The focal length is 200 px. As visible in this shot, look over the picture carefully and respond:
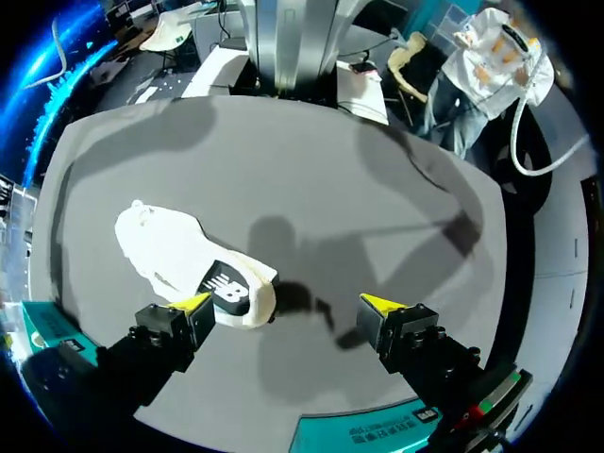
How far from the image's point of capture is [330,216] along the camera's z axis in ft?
1.05

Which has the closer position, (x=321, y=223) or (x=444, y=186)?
(x=321, y=223)

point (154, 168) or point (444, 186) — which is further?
point (444, 186)

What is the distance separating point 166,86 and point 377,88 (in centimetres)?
184.7

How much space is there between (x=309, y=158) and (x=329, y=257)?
6.80 inches

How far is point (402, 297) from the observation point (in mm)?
309

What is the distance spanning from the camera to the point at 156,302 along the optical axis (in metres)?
0.26

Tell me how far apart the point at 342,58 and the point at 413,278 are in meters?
1.01

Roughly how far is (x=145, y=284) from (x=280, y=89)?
0.74 m

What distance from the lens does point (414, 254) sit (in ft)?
1.07

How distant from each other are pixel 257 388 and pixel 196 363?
0.368 ft

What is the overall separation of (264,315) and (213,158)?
0.890 feet

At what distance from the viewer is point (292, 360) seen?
0.891 feet

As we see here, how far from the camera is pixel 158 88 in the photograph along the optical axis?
49.02 inches

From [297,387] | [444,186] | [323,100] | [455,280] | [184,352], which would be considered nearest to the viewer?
[184,352]

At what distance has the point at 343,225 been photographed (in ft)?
1.05

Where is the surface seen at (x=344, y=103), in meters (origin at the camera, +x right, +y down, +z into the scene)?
(0.187, -0.463, 0.640)

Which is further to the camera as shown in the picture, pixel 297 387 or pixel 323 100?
pixel 323 100

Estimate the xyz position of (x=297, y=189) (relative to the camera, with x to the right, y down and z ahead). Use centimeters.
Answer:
(0.4, -5.9, 32.4)

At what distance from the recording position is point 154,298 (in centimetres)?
26.4

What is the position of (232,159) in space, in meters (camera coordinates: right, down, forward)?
(-0.109, -0.115, 0.321)

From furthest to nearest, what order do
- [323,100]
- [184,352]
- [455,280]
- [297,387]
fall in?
[323,100]
[455,280]
[297,387]
[184,352]

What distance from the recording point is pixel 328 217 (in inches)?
12.63
